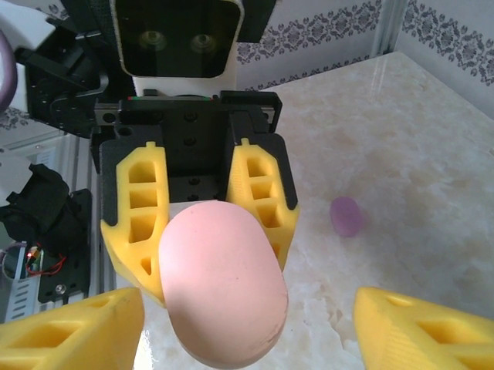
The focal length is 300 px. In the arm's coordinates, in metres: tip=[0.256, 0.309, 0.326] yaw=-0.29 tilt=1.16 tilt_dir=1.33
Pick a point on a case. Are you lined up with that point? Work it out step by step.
Case: at (222, 285)
Going straight down, the gripper lands at: (250, 306)
Offset right in the picture ≈ -0.008 m
Offset up in the picture ≈ 0.006 m
Picture right, in the arm's axes = (cos(yaw), sin(yaw)) = (cos(-0.29), sin(-0.29)) = (0.958, -0.286)
Picture up, in the arm's axes = (-sin(yaw), cos(yaw)) = (0.286, 0.958)
Move = offset right · picture right + offset up · picture up = -0.008 · (0.958, -0.286) + 0.006 · (0.286, 0.958) = (-0.006, 0.008) m
Target = tip + move = (0.256, 0.309) + (-0.006, 0.008) = (0.250, 0.317) m
Distance to move = √((-0.006)² + 0.008²) = 0.010 m
Lined up (within 0.02 m)? 0.010 < 0.02, so yes
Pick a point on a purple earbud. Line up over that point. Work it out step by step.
Purple earbud: at (346, 216)
Going straight down, the gripper lands at: (250, 306)
Offset right in the picture ≈ 0.114 m
Offset up in the picture ≈ 0.218 m
Picture right, in the arm's axes = (cos(yaw), sin(yaw)) = (cos(-0.29), sin(-0.29)) = (0.958, -0.286)
Picture up, in the arm's axes = (-sin(yaw), cos(yaw)) = (0.286, 0.958)
Move = offset right · picture right + offset up · picture up = 0.114 · (0.958, -0.286) + 0.218 · (0.286, 0.958) = (0.172, 0.176) m
Target = tip + move = (0.256, 0.309) + (0.172, 0.176) = (0.428, 0.485) m
Distance to move = √(0.172² + 0.176²) = 0.246 m
Lined up to begin with (within 0.02 m)? 0.246 ≥ 0.02, so no
